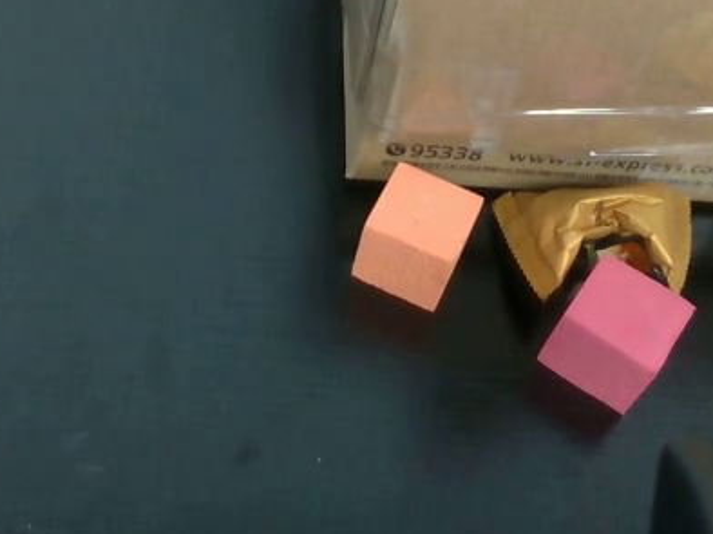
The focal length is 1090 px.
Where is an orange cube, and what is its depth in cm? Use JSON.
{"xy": [422, 218], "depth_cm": 44.1}
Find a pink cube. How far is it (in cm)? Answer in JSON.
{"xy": [612, 343], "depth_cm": 41.8}
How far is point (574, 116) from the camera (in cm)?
44.4
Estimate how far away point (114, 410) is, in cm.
41.3
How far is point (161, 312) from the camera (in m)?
0.441
